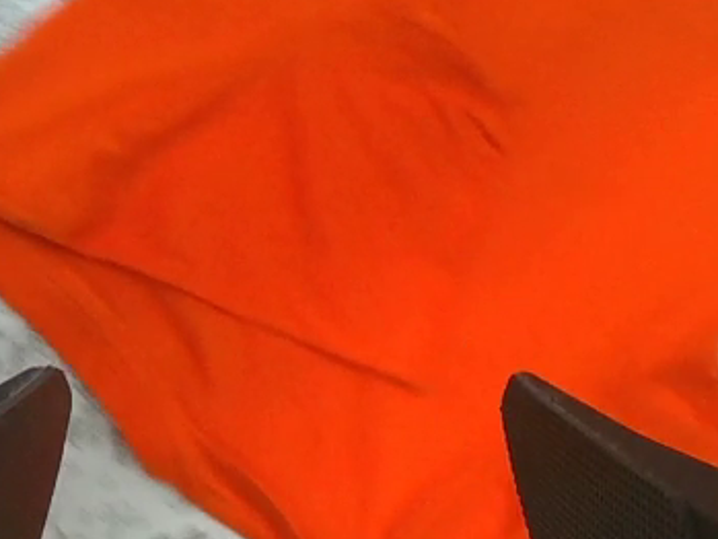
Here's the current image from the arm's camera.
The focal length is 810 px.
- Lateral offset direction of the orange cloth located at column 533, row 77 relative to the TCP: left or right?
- Right.
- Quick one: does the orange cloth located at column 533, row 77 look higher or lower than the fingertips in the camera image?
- Higher.
